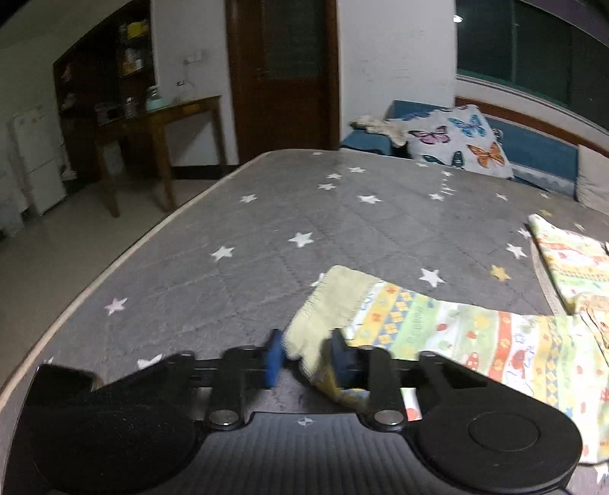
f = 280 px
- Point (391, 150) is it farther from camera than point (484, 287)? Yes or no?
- Yes
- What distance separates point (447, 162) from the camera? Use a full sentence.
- In camera coordinates, point (447, 162) has a depth of 121.8 centimeters.
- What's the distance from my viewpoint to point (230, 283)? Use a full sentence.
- Judging by eye, point (230, 283) is 23.4 centimeters from the camera.
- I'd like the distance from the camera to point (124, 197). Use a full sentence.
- Point (124, 197) appears at a camera distance of 238.4 centimeters.
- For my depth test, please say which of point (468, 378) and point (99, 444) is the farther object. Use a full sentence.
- Of point (468, 378) and point (99, 444), the camera is farther from point (468, 378).
